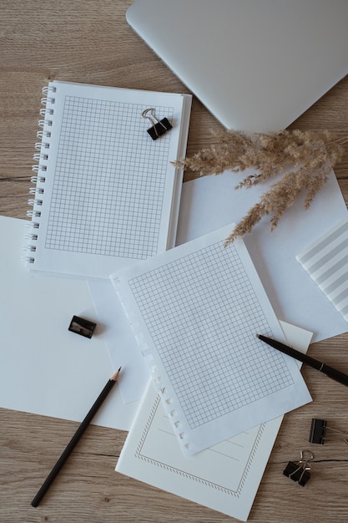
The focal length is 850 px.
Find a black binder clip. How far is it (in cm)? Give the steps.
Pixel: (300, 468)
Edge pixels: (293, 480), (310, 450)
Size in pixels = √((310 - 293)² + (480 - 450)²) = 34 px
Actual size ≈ 3.7 cm
Depth = focal length · actual size / size in pixels = 850 · 3.7 / 34 = 92.5 cm
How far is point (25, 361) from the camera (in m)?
0.913
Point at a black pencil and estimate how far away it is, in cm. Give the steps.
Pixel: (75, 439)
Edge pixels: (33, 505), (120, 368)
Size in pixels = √((120 - 33)² + (505 - 368)²) = 162 px
Actual size ≈ 17.2 cm
Depth = focal length · actual size / size in pixels = 850 · 17.2 / 162 = 90.2 cm
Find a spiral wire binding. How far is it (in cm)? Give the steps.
Pixel: (39, 170)
Edge pixels: (29, 262), (51, 85)
Size in pixels = √((51 - 29)² + (262 - 85)²) = 178 px
Actual size ≈ 19.3 cm
Depth = focal length · actual size / size in pixels = 850 · 19.3 / 178 = 92.2 cm
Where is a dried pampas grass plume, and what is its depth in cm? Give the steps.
Pixel: (269, 165)
Edge pixels: (175, 165), (340, 158)
Size in pixels = √((340 - 175)² + (165 - 158)²) = 165 px
Actual size ≈ 17.5 cm
Depth = focal length · actual size / size in pixels = 850 · 17.5 / 165 = 90.2 cm
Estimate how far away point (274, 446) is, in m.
0.908
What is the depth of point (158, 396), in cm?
90.6
